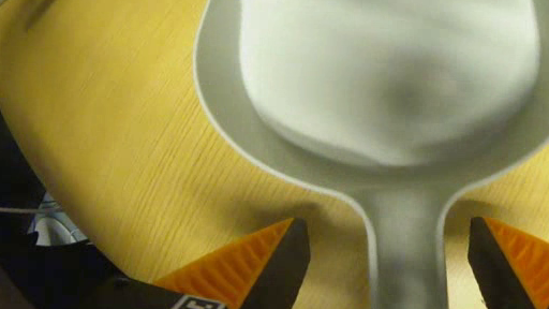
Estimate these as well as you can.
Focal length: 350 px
Does pixel (533, 86) lie farther from the camera than pixel (335, 305)? (Y/N)
Answer:
N
In this image, which is closer: pixel (263, 204) or pixel (466, 278)?
Answer:
pixel (466, 278)
Tell me the distance from the viewpoint to pixel (224, 226).
Answer:
~20.4 centimeters
What's the distance between pixel (466, 278) and pixel (224, 226)?
Answer:
~13.8 centimeters
